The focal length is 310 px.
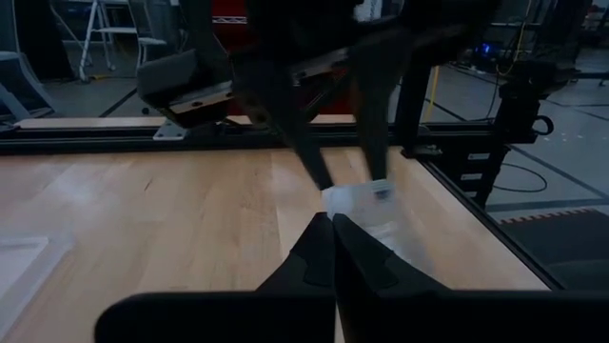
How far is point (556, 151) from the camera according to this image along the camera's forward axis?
2.57 meters

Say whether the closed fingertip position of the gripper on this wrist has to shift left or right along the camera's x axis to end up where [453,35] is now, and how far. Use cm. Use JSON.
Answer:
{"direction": "right", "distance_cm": 7.4}

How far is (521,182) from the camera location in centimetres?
207.2

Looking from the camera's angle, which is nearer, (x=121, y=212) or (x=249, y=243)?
(x=249, y=243)

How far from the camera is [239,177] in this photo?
44.9 centimetres

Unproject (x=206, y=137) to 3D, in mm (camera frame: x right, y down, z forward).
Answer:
(-171, -62, 523)

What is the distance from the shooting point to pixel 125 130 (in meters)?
0.55

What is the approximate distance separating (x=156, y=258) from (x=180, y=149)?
0.840ft

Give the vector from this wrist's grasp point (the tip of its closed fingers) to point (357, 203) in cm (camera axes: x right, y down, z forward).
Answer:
(1.5, -0.5, 4.3)

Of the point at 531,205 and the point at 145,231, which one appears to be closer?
the point at 145,231

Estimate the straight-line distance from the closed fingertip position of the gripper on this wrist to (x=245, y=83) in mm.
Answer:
89

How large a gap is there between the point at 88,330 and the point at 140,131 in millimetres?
389

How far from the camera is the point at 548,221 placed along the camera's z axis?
1.65 m

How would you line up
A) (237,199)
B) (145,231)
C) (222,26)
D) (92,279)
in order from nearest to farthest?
(92,279) < (145,231) < (237,199) < (222,26)

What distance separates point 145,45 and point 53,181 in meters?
2.58

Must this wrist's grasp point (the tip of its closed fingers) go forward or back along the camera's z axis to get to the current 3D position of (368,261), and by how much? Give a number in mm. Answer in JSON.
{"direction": "back", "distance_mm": 39}

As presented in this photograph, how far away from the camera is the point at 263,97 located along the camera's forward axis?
15.5 cm

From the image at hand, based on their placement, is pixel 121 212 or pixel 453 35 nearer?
pixel 453 35

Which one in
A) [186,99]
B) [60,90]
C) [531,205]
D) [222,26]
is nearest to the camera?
[186,99]

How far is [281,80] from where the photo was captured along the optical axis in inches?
6.07

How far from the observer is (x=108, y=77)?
153.68 inches

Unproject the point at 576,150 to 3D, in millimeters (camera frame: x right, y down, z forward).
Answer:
(2303, -205, 2604)

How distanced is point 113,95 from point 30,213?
354.5 centimetres

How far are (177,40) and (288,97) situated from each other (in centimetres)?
284.2

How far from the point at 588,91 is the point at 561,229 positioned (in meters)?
4.44

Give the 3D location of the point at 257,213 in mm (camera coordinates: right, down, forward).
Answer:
(-60, 48, 375)

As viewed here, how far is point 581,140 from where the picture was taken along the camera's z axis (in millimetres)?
2817
